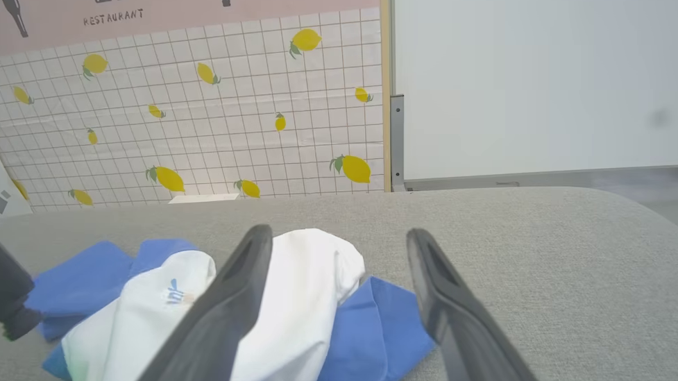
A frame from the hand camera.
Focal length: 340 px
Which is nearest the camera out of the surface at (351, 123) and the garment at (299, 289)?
The garment at (299, 289), I think.

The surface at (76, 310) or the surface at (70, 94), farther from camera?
It's the surface at (70, 94).

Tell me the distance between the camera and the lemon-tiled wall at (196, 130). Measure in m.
I'd estimate 0.997 m.

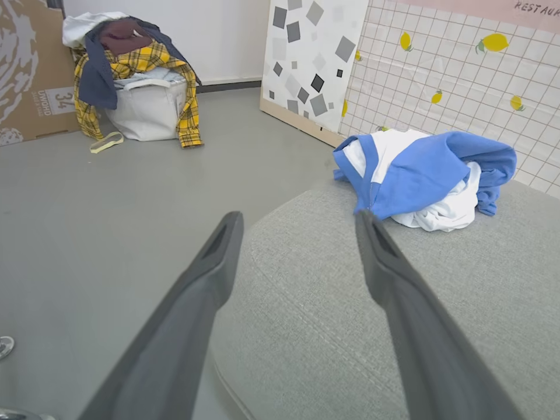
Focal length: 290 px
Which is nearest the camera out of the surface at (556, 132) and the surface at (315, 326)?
The surface at (315, 326), I think.

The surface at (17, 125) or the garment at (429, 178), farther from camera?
It's the surface at (17, 125).

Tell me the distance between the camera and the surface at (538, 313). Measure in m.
I'd estimate 0.261 m.

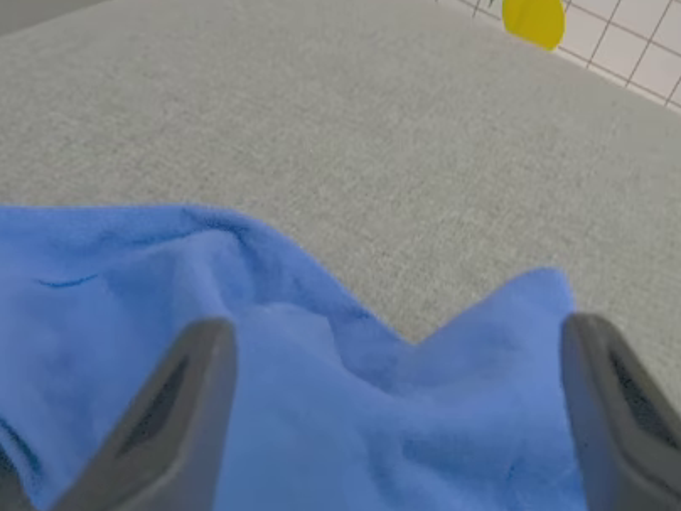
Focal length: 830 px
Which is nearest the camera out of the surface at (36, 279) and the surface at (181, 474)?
The surface at (181, 474), I think.

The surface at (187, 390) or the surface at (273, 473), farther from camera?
It's the surface at (273, 473).

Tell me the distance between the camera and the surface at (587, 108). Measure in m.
I'd estimate 0.406 m.

